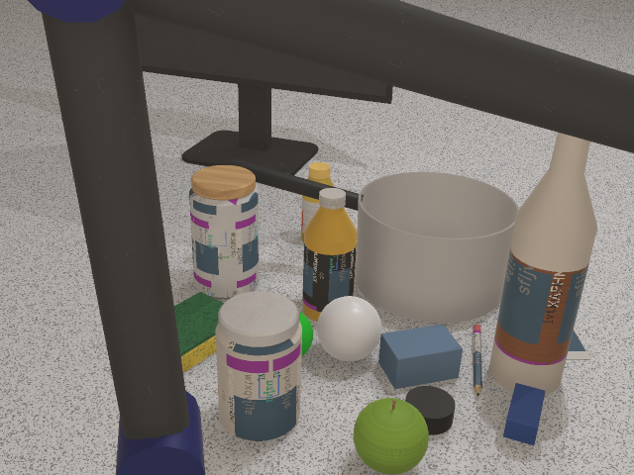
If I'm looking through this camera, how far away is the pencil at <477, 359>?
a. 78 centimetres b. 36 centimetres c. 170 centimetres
a.
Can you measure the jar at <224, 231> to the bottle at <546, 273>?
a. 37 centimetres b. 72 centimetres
a.
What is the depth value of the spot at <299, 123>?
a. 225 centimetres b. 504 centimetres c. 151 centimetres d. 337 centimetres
c.
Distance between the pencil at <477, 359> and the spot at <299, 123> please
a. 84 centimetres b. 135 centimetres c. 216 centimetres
a.
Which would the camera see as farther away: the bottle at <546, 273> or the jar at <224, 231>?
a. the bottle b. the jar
b.
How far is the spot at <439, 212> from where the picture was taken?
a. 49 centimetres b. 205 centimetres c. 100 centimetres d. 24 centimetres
c.
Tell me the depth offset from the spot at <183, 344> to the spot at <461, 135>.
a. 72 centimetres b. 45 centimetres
a.
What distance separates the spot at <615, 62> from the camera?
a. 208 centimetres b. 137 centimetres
a.
